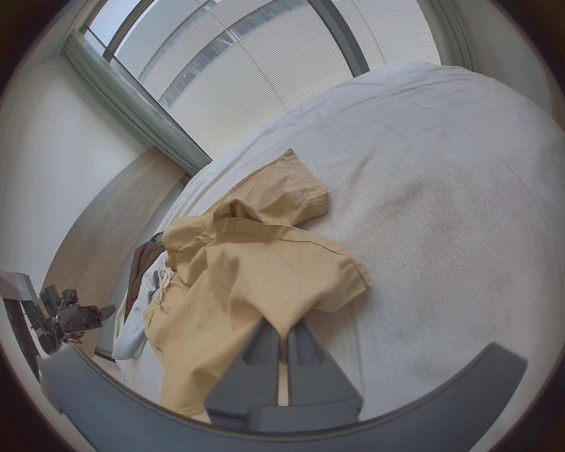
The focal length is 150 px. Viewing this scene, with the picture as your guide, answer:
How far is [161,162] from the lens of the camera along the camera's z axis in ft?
3.35

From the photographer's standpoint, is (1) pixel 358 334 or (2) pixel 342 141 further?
(2) pixel 342 141

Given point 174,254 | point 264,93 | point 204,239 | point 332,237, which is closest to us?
point 332,237

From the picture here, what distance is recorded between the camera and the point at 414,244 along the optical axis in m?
0.10

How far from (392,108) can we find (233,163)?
56.1 centimetres

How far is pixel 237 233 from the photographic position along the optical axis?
0.19 m

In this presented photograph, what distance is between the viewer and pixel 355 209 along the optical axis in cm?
15.3

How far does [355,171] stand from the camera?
18.5 cm

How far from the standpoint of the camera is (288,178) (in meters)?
0.23

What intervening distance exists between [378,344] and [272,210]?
0.577 ft

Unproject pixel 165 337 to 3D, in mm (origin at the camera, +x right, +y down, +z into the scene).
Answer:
(-202, 191, 186)

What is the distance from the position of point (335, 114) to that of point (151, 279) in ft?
2.29

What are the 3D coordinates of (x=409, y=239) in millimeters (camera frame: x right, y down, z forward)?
(106, 10, 105)

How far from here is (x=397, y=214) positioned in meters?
0.12

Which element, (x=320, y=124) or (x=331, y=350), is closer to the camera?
(x=331, y=350)

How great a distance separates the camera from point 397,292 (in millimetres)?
91

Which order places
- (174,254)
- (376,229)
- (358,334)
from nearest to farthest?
(358,334) < (376,229) < (174,254)

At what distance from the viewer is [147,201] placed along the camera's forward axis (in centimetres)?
86.0

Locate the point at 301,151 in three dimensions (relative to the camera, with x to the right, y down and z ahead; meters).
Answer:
(0.042, -0.165, 0.313)

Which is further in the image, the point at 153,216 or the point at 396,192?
the point at 153,216

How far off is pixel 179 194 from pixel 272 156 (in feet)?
3.80

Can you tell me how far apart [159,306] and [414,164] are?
1.743ft

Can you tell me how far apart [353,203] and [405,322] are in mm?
124
